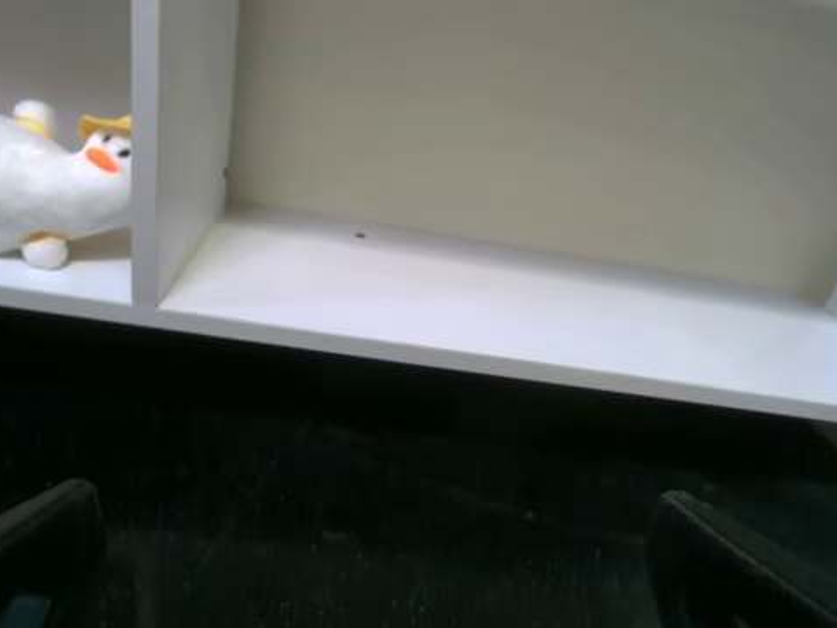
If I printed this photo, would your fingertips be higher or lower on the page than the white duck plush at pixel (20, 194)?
lower
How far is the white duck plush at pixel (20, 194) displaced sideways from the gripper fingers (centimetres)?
left: 19.5 centimetres
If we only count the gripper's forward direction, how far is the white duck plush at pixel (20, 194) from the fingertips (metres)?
0.223 metres
